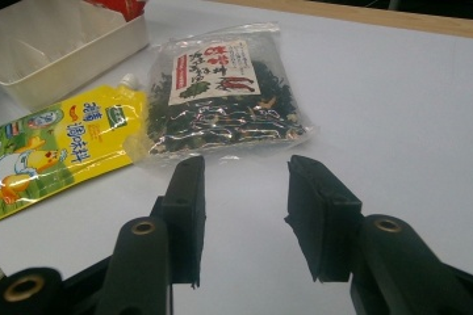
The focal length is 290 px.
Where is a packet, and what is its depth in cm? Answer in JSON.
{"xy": [224, 105], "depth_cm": 29.3}
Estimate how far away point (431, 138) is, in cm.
26.7
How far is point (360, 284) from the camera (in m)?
0.068
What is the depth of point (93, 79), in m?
0.419
